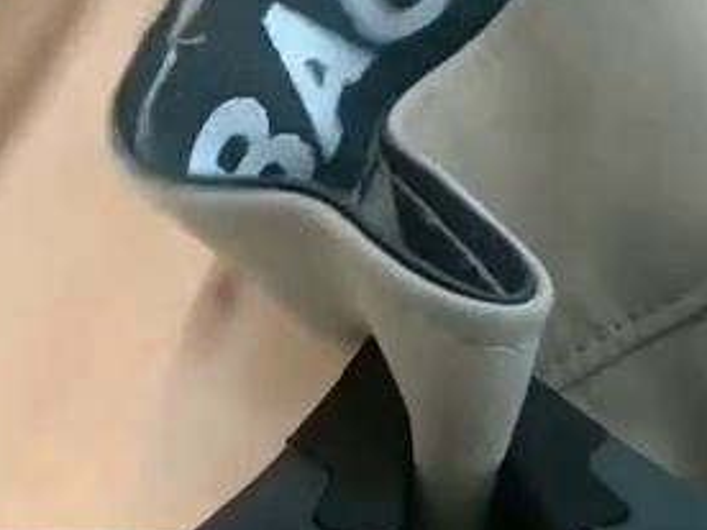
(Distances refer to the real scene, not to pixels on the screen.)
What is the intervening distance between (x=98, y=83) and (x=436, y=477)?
0.401ft

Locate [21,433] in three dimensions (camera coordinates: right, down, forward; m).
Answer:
(-0.060, 0.030, 0.149)

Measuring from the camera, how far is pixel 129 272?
0.158 metres

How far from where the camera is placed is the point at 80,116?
0.166 m

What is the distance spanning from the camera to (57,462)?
5.83 inches

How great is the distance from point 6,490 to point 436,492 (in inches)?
3.85

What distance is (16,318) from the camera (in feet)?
0.507

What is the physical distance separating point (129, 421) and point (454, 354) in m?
0.090

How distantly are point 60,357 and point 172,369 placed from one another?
2.1 centimetres

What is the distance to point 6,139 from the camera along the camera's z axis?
0.537ft

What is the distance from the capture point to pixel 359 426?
0.257 feet

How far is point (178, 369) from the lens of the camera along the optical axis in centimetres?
15.4

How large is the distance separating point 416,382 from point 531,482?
16 mm

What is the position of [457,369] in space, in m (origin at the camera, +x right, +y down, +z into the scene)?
(0.010, 0.010, 0.078)

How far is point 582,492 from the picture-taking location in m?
0.066

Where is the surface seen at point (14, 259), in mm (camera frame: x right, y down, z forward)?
(-65, -1, 157)

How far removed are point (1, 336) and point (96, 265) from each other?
0.070 ft

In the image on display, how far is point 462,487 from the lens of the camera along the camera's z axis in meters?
0.079
